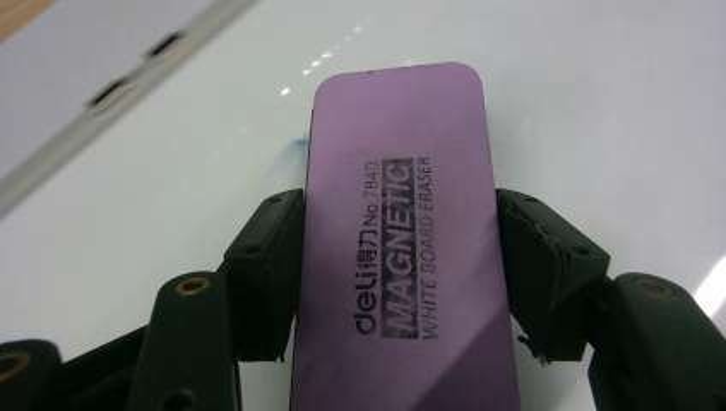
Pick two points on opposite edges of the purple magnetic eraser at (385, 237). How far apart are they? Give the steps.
Physical span ≈ 4.3 cm
Edges: (305, 237), (497, 237)
Span in the image = 497 − 305 = 192 px
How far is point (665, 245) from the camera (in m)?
0.109
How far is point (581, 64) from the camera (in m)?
0.136
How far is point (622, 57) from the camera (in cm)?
13.4
